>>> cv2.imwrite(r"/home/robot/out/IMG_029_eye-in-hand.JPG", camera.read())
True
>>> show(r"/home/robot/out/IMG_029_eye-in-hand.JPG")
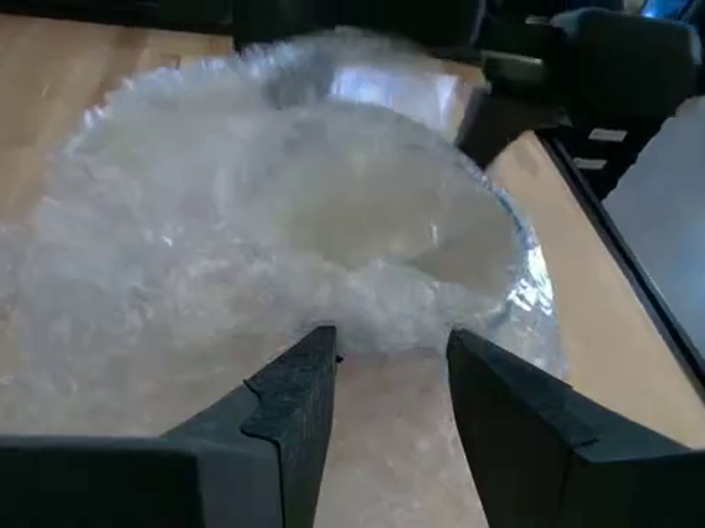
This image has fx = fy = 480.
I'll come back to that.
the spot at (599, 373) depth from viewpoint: 25.7 cm.
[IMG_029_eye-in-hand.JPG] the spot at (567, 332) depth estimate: 27.3 cm.
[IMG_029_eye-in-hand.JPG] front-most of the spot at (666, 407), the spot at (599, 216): The spot at (666, 407).
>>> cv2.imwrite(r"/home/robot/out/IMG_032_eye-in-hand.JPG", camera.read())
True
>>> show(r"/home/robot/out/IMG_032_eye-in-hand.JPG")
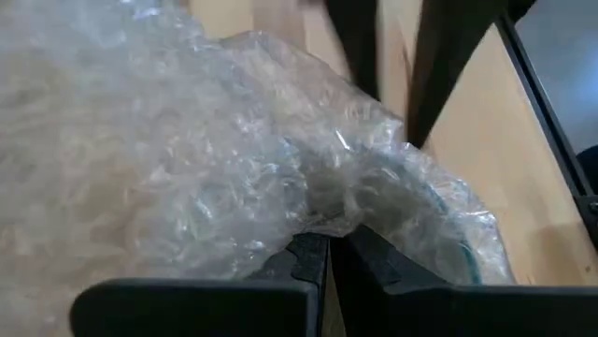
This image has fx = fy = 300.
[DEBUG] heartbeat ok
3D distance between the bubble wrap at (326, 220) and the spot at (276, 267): 3.2 cm.
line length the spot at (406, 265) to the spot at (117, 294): 5.4 cm.
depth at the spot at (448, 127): 21.4 cm.
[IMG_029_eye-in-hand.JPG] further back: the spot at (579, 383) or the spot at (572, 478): The spot at (579, 383).
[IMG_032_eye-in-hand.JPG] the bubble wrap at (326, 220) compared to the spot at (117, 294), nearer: The spot at (117, 294).
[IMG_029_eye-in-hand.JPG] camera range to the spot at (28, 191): 27.7 cm.
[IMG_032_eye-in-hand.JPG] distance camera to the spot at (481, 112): 22.1 cm.
